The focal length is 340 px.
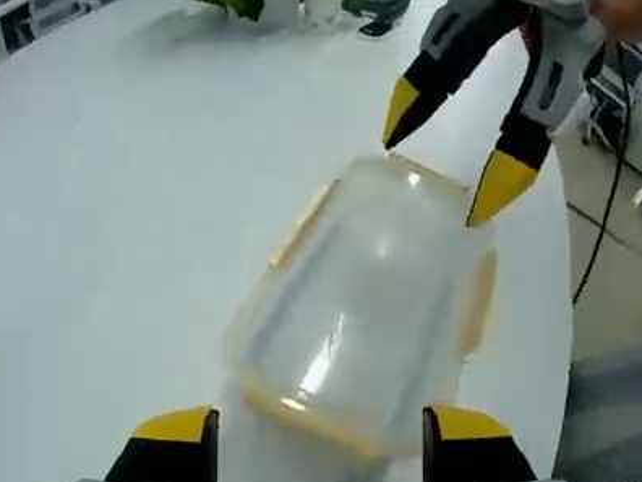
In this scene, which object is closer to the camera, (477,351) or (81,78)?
(477,351)

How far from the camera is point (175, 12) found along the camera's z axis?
61.5 cm

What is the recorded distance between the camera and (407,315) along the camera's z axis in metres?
0.240

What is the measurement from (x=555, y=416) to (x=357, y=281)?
198 millimetres

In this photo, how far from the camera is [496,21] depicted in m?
0.153

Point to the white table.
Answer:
(36,231)

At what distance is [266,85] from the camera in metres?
0.411

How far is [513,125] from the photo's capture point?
149mm

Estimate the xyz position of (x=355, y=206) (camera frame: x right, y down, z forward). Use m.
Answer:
(0.030, -0.030, 0.298)

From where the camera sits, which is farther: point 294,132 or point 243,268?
point 294,132

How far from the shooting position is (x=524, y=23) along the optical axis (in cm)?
14.8

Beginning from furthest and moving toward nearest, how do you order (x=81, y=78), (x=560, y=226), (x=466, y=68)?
1. (x=81, y=78)
2. (x=560, y=226)
3. (x=466, y=68)

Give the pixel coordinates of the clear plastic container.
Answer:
(368, 304)

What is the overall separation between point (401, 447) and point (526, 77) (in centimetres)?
22.7

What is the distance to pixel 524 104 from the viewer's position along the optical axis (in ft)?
0.465

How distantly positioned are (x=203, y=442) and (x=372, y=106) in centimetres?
41.1

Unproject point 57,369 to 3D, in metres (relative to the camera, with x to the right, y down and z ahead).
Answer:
(-0.187, 0.088, 0.176)

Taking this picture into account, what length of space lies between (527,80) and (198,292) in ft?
0.802

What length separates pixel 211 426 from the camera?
91 millimetres
